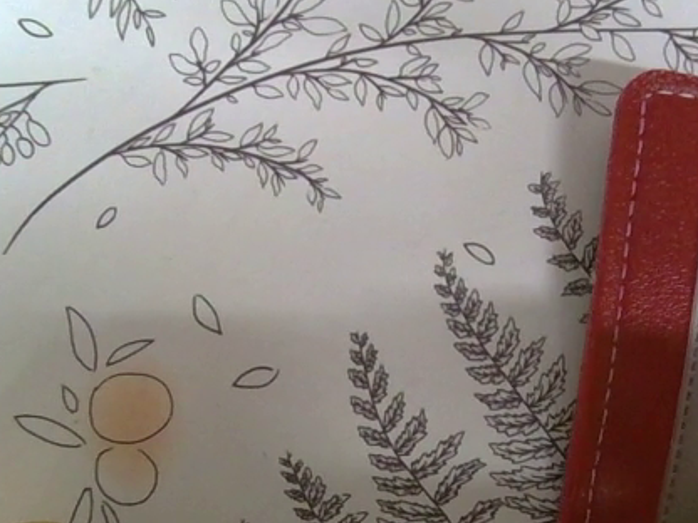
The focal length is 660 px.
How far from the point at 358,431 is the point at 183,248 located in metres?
0.039

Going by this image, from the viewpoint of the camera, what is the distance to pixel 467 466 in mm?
95

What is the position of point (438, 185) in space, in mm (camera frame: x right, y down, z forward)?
(14, -12, 102)

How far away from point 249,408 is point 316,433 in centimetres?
1.1

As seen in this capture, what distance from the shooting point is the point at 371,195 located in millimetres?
103

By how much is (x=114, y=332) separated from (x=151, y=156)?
0.028 m

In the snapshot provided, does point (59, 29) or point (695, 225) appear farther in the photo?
point (59, 29)

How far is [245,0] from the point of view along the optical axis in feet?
0.359

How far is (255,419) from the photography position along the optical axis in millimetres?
98

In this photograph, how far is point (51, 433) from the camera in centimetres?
10.0

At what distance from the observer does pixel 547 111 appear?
0.103 metres

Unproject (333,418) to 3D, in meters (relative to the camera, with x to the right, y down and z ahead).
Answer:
(-0.002, 0.024, 0.097)

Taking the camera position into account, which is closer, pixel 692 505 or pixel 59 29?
pixel 692 505

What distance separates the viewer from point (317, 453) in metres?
0.097

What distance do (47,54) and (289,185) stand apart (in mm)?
45

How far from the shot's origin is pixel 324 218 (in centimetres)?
10.2

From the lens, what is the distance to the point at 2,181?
0.107 m

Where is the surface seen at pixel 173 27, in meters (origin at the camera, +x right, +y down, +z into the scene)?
(-0.028, -0.037, 0.109)

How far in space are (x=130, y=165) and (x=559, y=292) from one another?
0.229 feet
